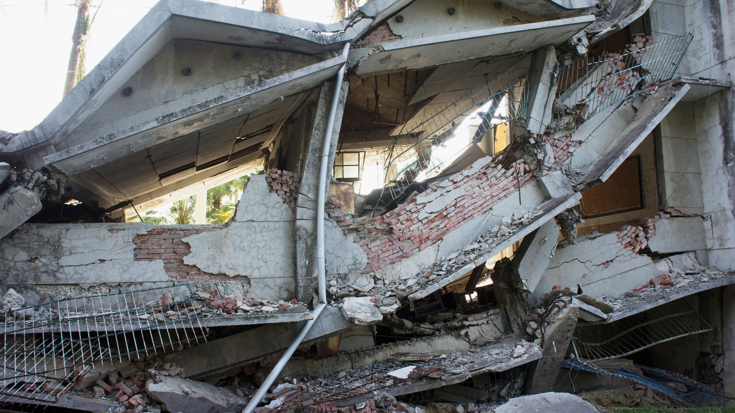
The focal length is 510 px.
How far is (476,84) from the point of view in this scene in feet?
36.2

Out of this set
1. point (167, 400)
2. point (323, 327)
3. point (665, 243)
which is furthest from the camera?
point (665, 243)

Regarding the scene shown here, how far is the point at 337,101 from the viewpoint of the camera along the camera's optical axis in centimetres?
761

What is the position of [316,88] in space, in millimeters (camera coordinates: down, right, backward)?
(-1814, -777, -7793)

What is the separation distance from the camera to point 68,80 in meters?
15.2

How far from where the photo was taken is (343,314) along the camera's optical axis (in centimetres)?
710

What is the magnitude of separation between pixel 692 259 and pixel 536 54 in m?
5.35

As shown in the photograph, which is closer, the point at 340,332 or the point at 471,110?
the point at 340,332

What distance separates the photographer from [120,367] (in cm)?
627

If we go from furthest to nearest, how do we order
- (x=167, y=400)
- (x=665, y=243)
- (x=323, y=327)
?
(x=665, y=243) → (x=323, y=327) → (x=167, y=400)

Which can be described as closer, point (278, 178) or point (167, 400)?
point (167, 400)

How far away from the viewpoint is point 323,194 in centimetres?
751

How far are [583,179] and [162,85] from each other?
7.04 m

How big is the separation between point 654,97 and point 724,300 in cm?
435

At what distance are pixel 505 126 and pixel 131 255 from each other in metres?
11.3

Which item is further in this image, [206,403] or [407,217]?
[407,217]

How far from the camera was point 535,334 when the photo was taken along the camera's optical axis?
8.32 meters

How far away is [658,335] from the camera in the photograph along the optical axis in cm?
1070

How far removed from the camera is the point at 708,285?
367 inches

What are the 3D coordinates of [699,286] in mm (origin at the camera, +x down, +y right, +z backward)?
(1458, 6010, -9211)

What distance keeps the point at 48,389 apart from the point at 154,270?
6.07 ft

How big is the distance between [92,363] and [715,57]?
12236mm

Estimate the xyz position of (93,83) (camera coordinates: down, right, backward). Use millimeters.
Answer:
(-1428, -3193, -5926)
